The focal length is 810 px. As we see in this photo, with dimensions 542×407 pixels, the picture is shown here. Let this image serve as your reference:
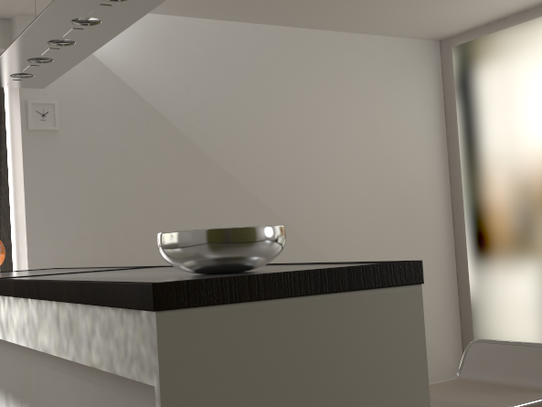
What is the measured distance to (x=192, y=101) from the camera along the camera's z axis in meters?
5.44

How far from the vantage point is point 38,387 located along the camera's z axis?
119 inches

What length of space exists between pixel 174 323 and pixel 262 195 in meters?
4.15

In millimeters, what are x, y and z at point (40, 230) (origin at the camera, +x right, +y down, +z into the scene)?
(-1386, 159, 4855)

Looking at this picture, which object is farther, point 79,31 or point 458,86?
point 458,86

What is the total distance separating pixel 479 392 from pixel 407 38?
15.1 feet

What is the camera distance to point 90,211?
502cm

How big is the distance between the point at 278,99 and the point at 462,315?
7.61ft

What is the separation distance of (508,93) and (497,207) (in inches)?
33.3

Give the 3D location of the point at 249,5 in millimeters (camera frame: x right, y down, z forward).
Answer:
(-144, -1295, 5295)

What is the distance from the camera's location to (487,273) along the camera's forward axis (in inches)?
246

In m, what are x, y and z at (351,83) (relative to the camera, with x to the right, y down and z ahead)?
(0.61, -0.91, 6.15)

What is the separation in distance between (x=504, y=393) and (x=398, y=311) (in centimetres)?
63

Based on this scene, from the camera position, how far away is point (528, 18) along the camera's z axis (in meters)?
5.86

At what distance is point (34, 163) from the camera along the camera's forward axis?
486 cm

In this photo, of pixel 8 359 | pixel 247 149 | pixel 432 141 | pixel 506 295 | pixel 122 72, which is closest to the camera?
pixel 8 359

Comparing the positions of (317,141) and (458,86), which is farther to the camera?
(458,86)

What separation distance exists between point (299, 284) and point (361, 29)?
4718mm

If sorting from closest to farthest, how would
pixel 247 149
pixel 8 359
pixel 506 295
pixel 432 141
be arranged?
1. pixel 8 359
2. pixel 247 149
3. pixel 506 295
4. pixel 432 141

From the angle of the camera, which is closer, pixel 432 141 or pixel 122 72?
pixel 122 72

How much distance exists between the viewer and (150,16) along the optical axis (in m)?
5.33

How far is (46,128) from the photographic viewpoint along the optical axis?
4.89 metres

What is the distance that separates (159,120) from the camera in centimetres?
531
